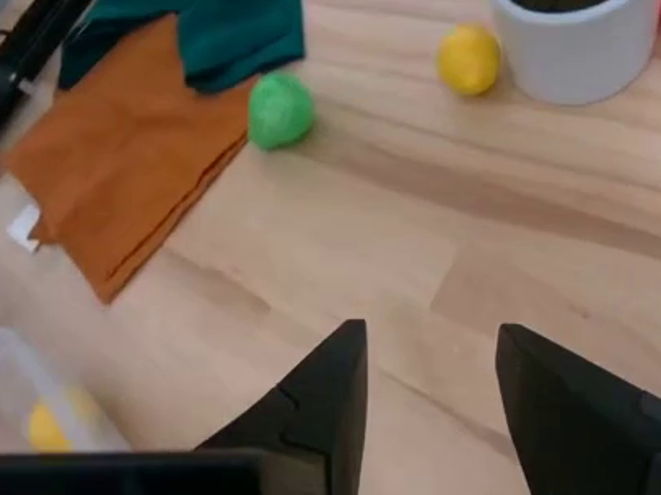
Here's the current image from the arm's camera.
Please determine how far apart the green ball at (x=282, y=111) and the white pot at (x=578, y=52) are. Give it in cm. Digits only. -> 20.6
2 cm of clearance, enough for the green ball? -> no
Compare the depth of the green ball and the white pot; which is closer to the camera? -> white pot
Not the length, the width: how wide is the yellow lemon at (x=469, y=49)? Give it in cm. Digits only. -> 4.0
